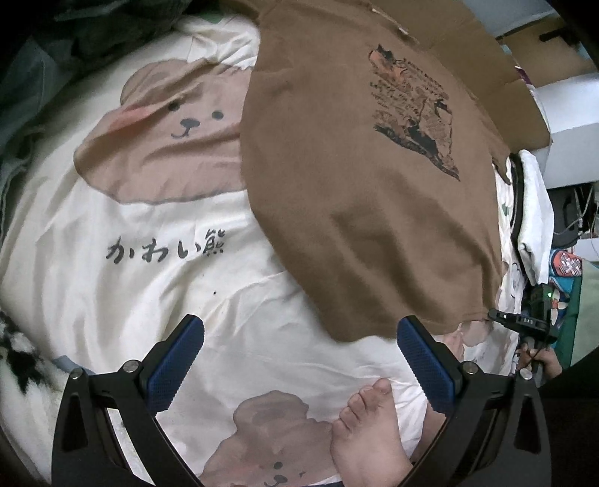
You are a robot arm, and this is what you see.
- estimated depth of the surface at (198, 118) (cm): 15.8
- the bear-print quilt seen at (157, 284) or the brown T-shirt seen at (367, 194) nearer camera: bear-print quilt
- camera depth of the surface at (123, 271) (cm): 12.9
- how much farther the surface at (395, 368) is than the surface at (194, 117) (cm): 8.0
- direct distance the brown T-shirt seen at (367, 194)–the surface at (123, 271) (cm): 20.8
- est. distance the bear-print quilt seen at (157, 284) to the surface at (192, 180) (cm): 8.2
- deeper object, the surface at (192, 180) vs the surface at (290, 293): surface at (290, 293)
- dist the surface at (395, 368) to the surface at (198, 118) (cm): 33.2
